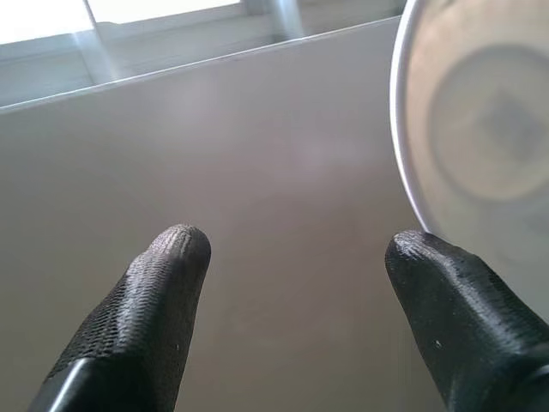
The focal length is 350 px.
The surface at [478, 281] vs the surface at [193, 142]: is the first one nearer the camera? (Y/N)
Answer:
Y.
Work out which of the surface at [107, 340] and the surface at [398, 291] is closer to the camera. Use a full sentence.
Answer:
Of the surface at [107, 340] and the surface at [398, 291], nearest the camera position is the surface at [107, 340].
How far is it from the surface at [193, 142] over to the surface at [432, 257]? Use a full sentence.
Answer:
The Euclidean distance from the surface at [193, 142] to the surface at [432, 257] measures 25 centimetres.
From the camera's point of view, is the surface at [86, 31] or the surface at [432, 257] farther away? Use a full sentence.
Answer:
Of the surface at [432, 257] and the surface at [86, 31], the more distant from the viewpoint is the surface at [86, 31].
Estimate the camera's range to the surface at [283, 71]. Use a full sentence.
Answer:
By my estimate, the surface at [283, 71] is 32 centimetres from the camera.
